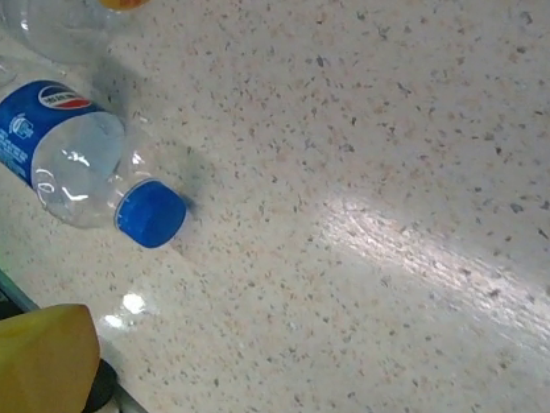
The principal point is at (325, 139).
From the spot where the gripper fingertips meet, where is the blue label? I want three numbers in mm, along the camera axes x right, y down, z forward. -> (-153, -51, 176)
